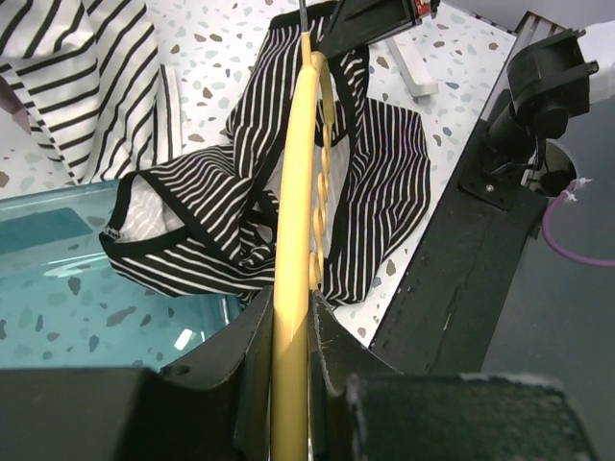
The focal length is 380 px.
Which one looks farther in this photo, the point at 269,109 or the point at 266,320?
the point at 269,109

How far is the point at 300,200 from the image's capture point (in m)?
0.134

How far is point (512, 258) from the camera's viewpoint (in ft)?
1.447

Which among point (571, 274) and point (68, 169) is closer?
point (68, 169)

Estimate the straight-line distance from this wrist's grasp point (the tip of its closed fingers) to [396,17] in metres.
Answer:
0.244

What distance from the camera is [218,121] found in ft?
1.591

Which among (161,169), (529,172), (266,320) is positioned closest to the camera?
(266,320)

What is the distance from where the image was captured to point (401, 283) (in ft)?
1.382

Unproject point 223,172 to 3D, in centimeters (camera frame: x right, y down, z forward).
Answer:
(-7.8, -5.3, 32.5)

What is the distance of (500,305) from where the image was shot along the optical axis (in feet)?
1.368

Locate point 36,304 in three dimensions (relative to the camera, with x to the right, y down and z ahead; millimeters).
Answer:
(-278, 72, 373)

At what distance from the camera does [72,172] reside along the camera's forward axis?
0.390m

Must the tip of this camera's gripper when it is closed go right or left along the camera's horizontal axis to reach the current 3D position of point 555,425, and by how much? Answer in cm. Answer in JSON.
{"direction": "right", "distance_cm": 2.8}

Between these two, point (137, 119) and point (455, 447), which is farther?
point (137, 119)

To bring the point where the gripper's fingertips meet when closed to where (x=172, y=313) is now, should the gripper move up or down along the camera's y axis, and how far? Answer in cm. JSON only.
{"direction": "down", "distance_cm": 5.8}

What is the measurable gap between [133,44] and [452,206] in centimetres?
42.9

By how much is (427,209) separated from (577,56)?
20.9 centimetres

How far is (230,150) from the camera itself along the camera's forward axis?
1.189 ft

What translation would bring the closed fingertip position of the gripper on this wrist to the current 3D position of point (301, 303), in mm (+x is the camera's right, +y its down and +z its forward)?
(4, -3, -32)

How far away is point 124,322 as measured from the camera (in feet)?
1.232

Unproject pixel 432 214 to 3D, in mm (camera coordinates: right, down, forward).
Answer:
(147, -23, 461)

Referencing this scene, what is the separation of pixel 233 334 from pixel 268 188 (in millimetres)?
272

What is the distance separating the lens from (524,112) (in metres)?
0.403

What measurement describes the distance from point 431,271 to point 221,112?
1.090ft

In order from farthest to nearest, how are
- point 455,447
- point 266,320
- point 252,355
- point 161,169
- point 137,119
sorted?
point 137,119, point 161,169, point 266,320, point 252,355, point 455,447

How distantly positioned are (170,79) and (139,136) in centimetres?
11.2

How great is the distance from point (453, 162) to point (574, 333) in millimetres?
246
